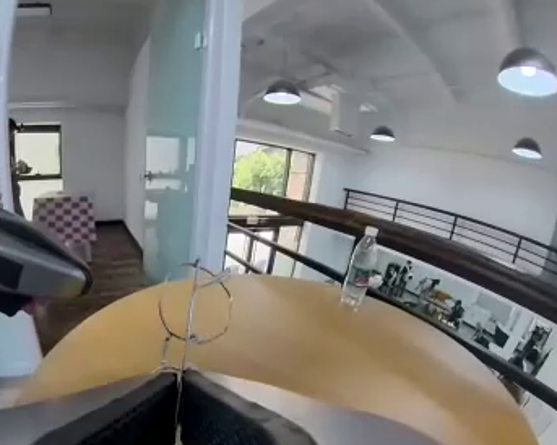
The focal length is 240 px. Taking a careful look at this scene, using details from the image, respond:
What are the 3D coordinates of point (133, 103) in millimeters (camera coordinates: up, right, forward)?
(1951, -2077, 3207)

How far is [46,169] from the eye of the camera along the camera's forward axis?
10.460 ft

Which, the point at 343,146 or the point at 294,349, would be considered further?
the point at 343,146

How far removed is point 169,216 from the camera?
1.73 m

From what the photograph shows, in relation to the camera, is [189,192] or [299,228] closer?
[189,192]

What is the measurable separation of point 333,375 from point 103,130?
5.04m

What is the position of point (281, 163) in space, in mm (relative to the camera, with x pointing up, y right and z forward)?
(1753, 136, 7544)

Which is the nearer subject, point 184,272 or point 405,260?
point 184,272

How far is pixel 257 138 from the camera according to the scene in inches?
256.91

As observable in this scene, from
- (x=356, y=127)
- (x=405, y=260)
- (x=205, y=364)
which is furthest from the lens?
(x=405, y=260)

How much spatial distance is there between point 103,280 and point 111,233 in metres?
1.89

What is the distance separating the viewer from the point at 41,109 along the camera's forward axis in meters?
2.82

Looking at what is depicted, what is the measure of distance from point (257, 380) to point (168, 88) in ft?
6.70

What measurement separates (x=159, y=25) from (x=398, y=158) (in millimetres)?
7993

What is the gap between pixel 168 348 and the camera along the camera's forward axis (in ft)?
1.43

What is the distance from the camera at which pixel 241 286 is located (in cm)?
81.6

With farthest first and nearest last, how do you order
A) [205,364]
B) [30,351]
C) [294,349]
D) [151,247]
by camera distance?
[151,247] > [30,351] > [294,349] > [205,364]

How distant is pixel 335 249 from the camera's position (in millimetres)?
8432

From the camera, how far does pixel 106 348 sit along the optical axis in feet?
1.23

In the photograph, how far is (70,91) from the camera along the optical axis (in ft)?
9.74

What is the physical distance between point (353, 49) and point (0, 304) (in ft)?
21.20

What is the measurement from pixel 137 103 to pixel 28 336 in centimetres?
331.5

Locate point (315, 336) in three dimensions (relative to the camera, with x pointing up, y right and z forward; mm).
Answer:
(-284, 108, 614)
